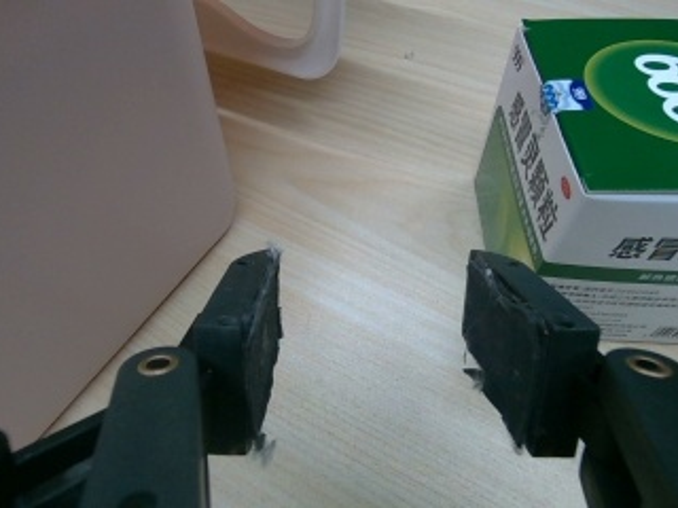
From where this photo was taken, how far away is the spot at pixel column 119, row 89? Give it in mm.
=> Roughly 122 mm.
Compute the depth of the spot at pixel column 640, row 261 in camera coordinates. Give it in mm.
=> The depth is 129 mm.
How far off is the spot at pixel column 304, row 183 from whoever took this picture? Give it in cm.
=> The camera is 22.1 cm from the spot at pixel column 304, row 183.
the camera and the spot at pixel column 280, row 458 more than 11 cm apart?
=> yes
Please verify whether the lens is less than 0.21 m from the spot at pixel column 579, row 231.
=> yes
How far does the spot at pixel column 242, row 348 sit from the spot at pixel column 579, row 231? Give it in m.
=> ~0.096 m
